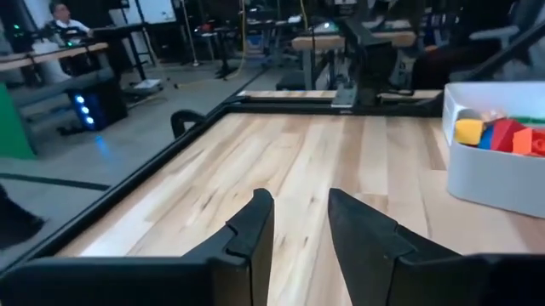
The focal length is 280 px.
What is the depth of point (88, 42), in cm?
302.8
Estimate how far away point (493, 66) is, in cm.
51.3
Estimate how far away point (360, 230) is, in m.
0.07
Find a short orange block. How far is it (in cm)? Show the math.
Pixel: (529, 138)
Endpoints: (528, 127), (528, 155)
Size in pixels = 155 - 127 = 28 px
Actual size ≈ 3.2 cm
Depth = focal length * actual size / size in pixels = 280 * 3.2 / 28 = 32.0 cm
